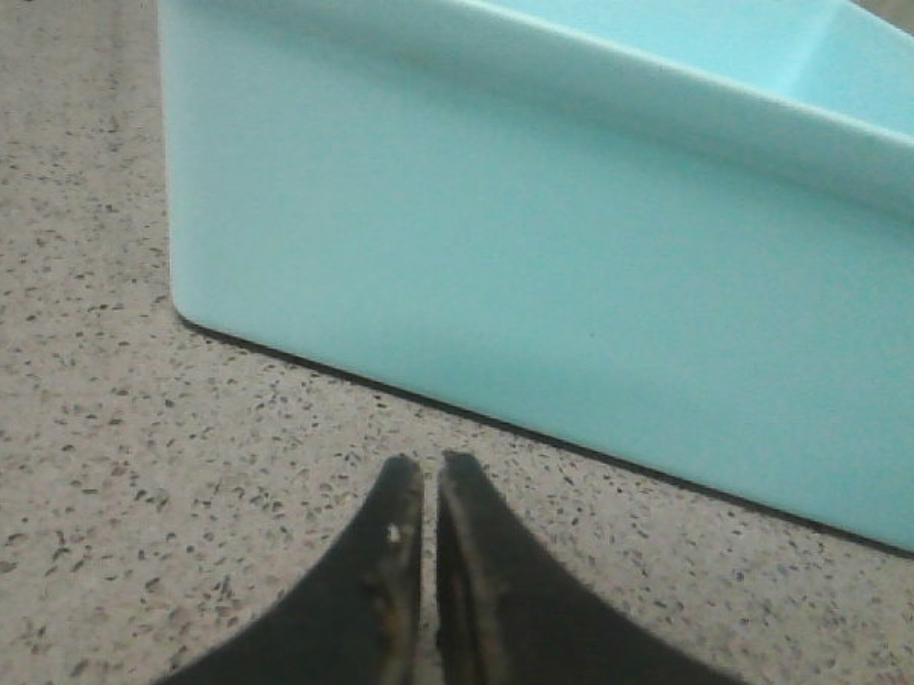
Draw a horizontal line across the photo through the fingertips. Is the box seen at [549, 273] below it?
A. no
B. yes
A
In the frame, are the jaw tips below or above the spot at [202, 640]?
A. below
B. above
B
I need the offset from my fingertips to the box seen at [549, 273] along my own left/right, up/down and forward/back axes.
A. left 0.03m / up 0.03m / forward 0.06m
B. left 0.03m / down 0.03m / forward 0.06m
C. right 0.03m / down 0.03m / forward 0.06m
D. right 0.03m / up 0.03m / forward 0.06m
D
